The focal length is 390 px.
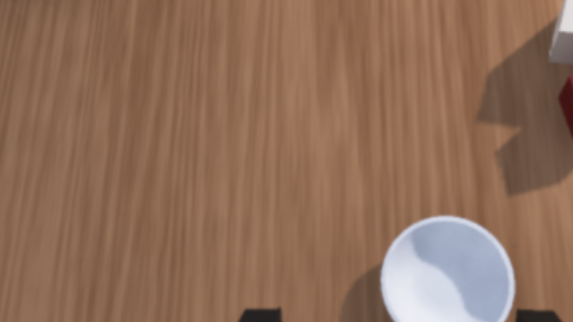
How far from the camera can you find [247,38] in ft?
1.274

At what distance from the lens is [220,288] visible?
1.075 ft

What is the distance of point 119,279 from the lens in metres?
0.372

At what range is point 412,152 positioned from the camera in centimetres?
29.0

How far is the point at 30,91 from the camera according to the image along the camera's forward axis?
0.489 meters

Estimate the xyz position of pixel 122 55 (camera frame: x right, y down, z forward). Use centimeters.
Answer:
(-15.4, -10.2, 44.8)

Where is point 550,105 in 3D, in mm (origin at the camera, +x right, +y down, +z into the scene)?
(191, -41, 255)

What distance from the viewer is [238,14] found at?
40.1cm

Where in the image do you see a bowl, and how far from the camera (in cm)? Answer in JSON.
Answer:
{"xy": [447, 283], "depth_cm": 24.9}

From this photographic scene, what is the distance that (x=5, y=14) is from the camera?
0.543 meters

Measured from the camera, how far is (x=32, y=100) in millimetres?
484
